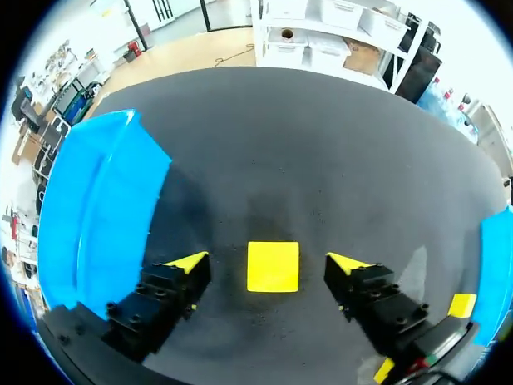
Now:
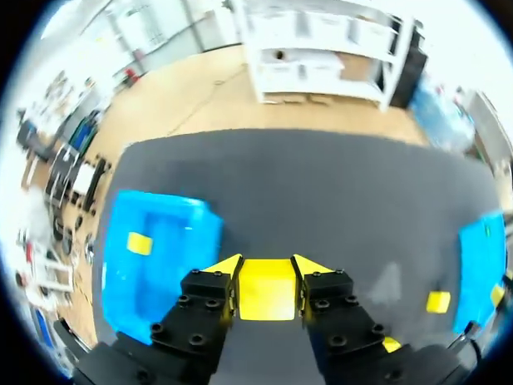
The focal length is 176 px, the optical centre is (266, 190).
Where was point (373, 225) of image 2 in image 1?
[398, 188]
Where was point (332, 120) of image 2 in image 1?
hidden
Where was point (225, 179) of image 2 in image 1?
[195, 109]
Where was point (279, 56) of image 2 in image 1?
[286, 36]
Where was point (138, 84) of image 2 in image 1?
[139, 59]
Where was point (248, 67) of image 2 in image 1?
[253, 48]
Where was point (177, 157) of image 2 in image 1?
[149, 95]
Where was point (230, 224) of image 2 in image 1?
[187, 163]
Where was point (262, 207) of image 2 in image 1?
[236, 141]
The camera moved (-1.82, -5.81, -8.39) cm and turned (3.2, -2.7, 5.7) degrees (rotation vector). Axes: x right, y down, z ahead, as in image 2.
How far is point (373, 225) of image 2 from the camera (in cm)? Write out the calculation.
Same point in image 1: (398, 188)
Lens distortion: too large to triangulate
Depth ≈ 21.6 cm
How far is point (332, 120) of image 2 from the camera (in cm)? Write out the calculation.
Same point in image 1: hidden, so can't triangulate
Depth ≈ 125.2 cm
